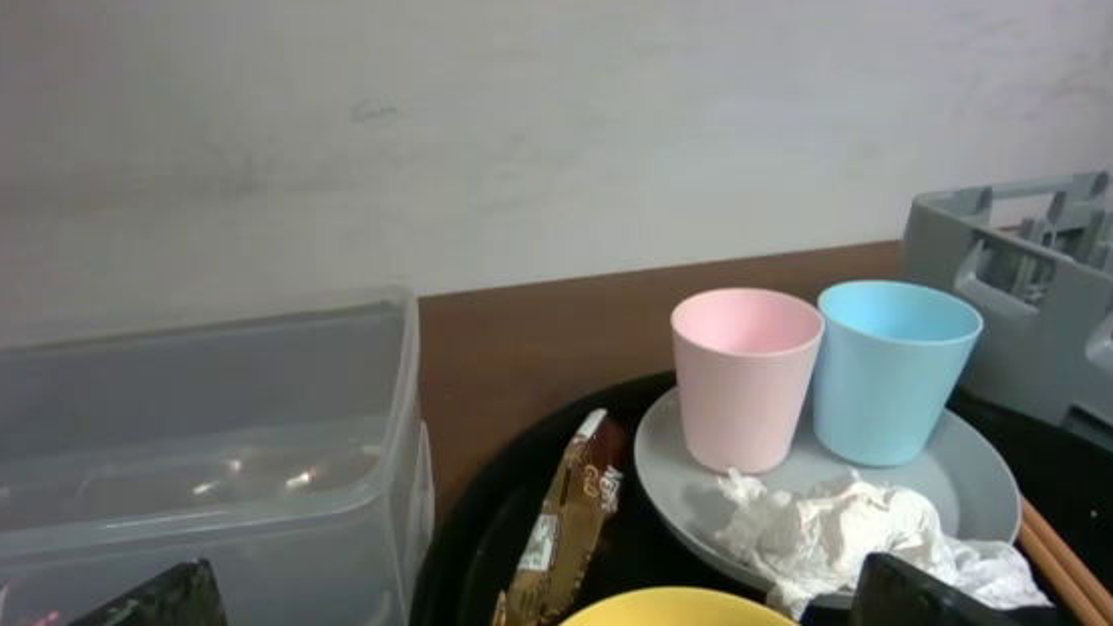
**If y counts upward from the bottom of the image, does max(y of the brown wrapper, y of the pink cup at pixel x=749, y=331) equal the y of the brown wrapper?**
No

**If a strip of tape covers one side edge of the picture far enough to hide the pink cup at pixel x=749, y=331 but not the brown wrapper, which edge is it on: right or left?**
Right

**If the gripper drifted off the brown wrapper and ended up over the light-blue cup at pixel x=878, y=359, which way did it drift, left or right?**
Right

